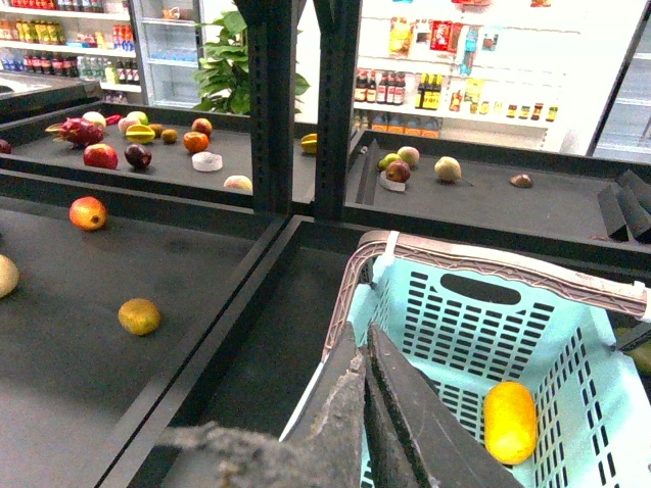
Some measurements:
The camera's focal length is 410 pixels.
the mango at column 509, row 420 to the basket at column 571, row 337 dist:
5.2 in
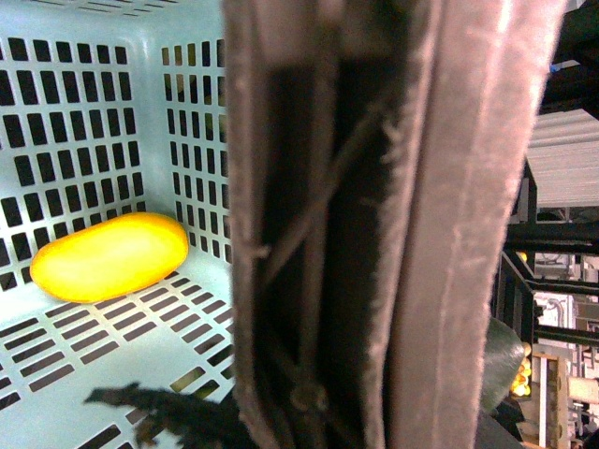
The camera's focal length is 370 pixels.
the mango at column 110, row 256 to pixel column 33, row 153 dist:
3.5 in
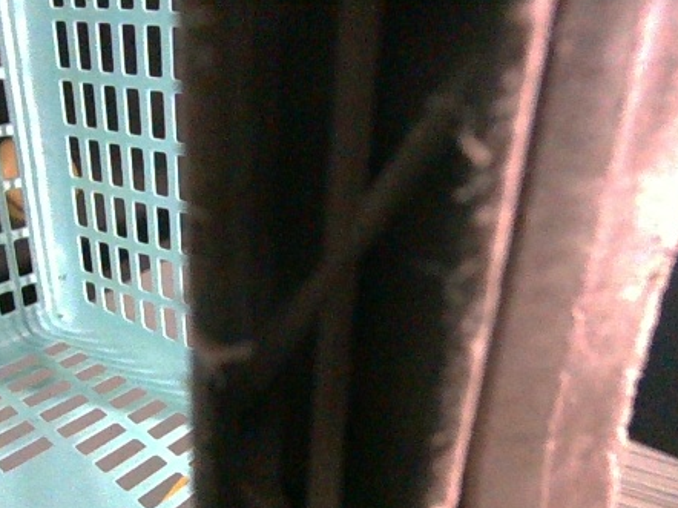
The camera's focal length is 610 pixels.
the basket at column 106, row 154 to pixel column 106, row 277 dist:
3.0 in
